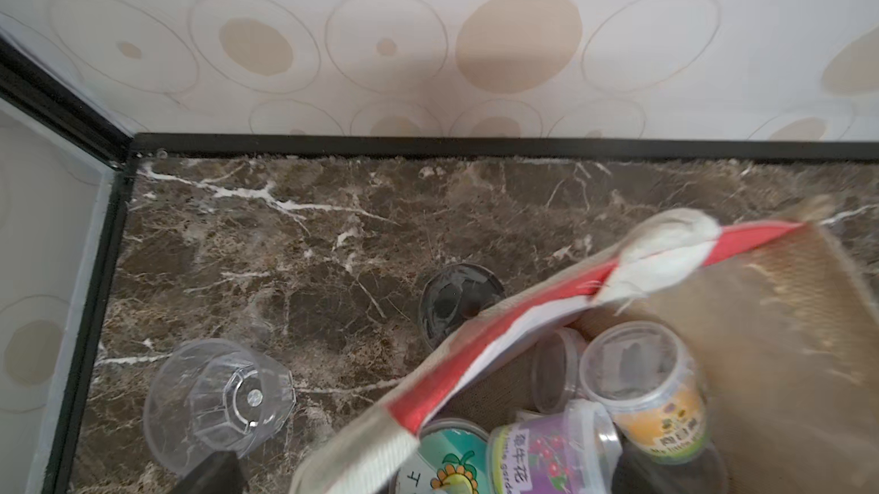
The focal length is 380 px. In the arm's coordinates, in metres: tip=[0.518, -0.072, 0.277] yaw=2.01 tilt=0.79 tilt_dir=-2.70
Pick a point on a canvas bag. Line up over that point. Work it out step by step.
Canvas bag: at (840, 433)
Going straight down, the gripper lands at: (429, 414)
Gap right in the image ≈ 0.174 m
Gap up in the image ≈ 0.002 m
Image right, in the arm's axes = (cos(yaw), sin(yaw)) = (cos(2.01), sin(2.01)) = (-0.425, 0.905)
Image up, in the arm's axes = (-sin(yaw), cos(yaw)) = (-0.905, -0.425)
Move = gap right × image right + gap up × image up = 0.174 × (-0.425, 0.905) + 0.002 × (-0.905, -0.425) = (-0.076, 0.157) m
New position = tip + move = (0.518, -0.072) + (-0.076, 0.157) = (0.442, 0.085) m
Distance to move = √((-0.076)² + 0.157²) = 0.174 m
Already lined up (within 0.02 m)? 0.174 ≥ 0.02, so no
